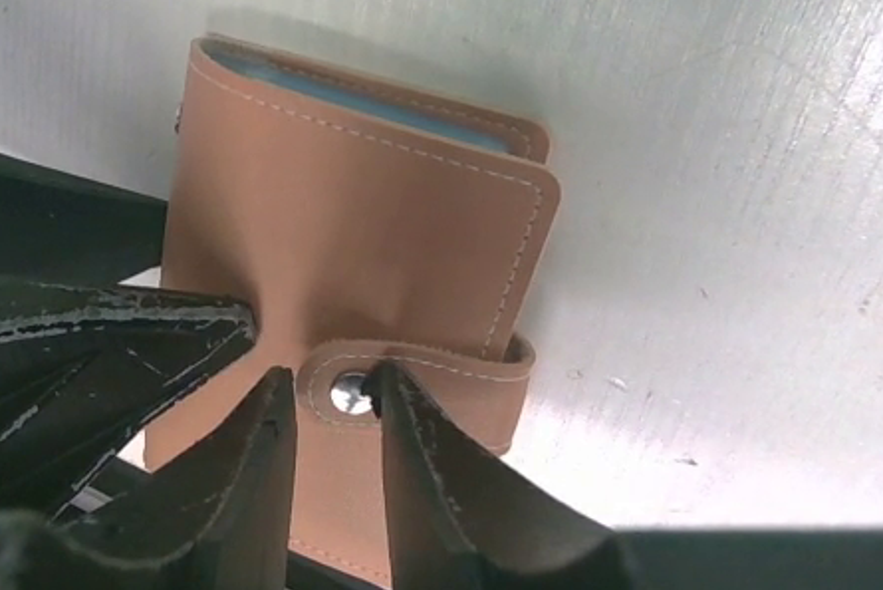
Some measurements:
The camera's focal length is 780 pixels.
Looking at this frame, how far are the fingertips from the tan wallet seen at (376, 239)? 30mm
